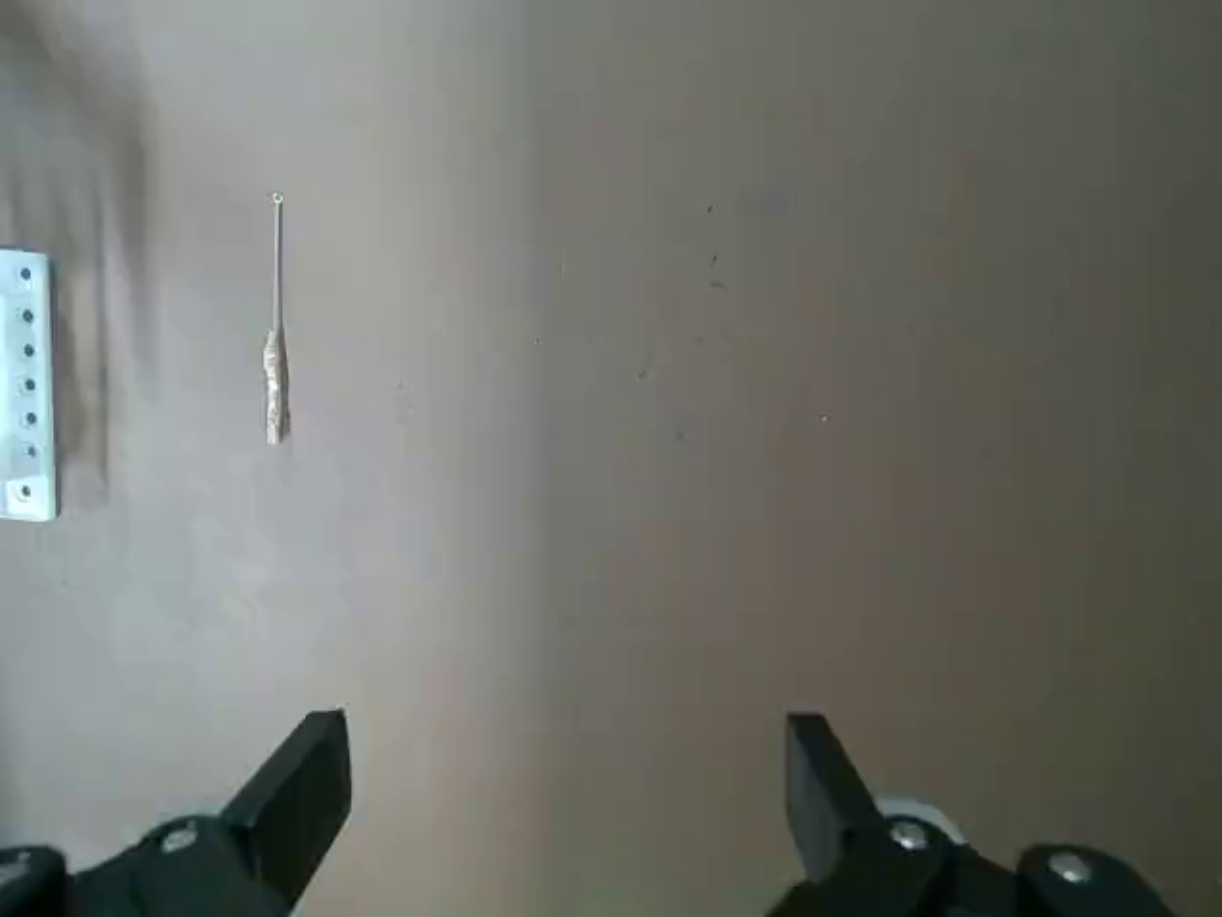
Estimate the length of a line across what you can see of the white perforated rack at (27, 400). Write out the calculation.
Physical size ≈ 21.6 cm
Opposite edges: (28, 253), (28, 520)
Size in pixels = 520 - 253 = 267 px
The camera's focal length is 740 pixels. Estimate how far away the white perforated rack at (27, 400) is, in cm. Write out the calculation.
Depth = focal length · physical size / size in pixels = 740 · 21.6 / 267 = 59.9 cm
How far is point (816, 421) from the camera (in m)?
0.575
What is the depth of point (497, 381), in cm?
58.4
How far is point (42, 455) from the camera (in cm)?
60.2
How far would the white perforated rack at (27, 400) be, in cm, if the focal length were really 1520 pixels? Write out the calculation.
Depth = focal length · physical size / size in pixels = 1520 · 21.6 / 267 = 123.0 cm
